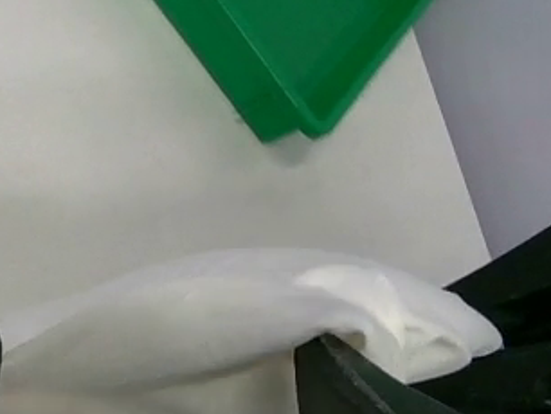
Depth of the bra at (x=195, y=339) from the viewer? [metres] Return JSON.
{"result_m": 0.143}
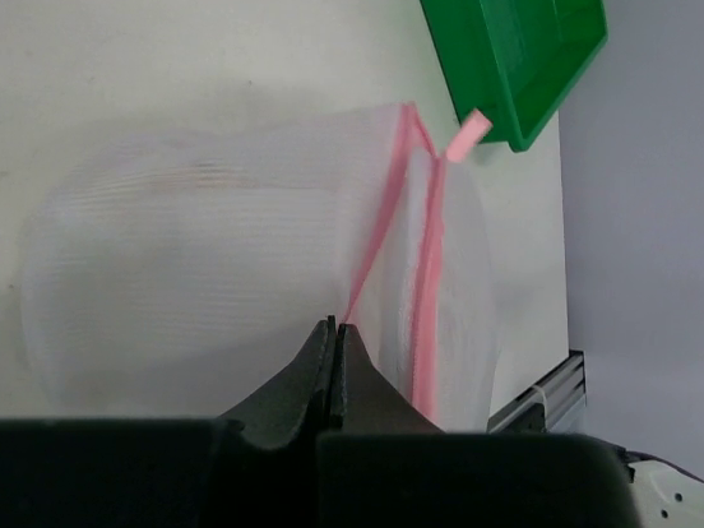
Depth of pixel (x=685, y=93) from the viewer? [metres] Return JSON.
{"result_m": 0.645}
